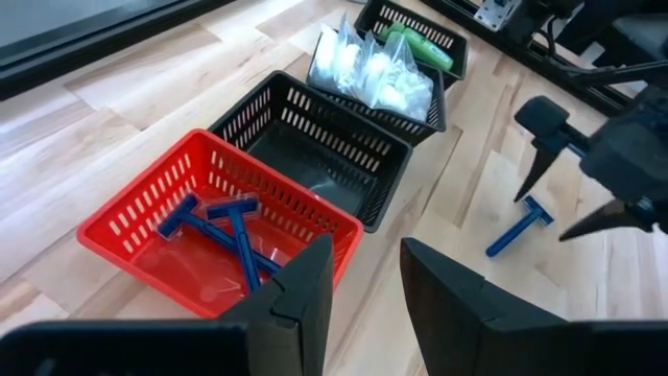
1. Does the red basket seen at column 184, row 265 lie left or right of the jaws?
Easy: left.
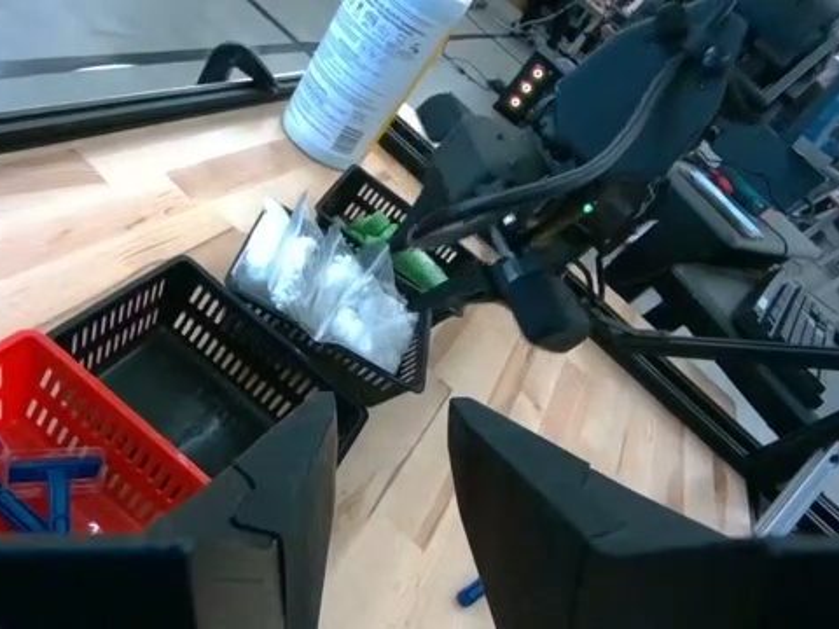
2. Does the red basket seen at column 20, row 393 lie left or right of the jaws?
Easy: left.
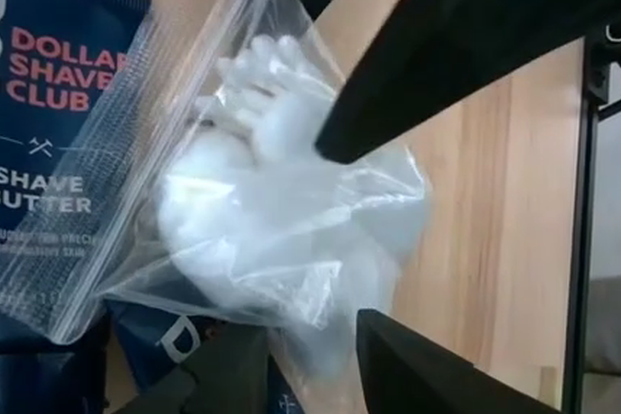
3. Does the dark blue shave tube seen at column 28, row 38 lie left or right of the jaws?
Easy: left.
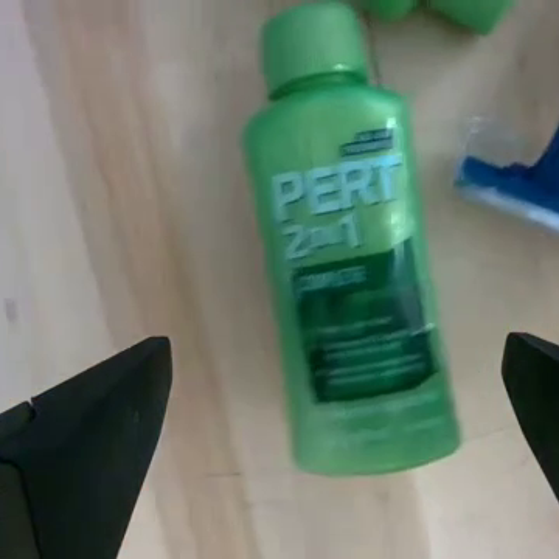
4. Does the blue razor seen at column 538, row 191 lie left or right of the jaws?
Easy: right.
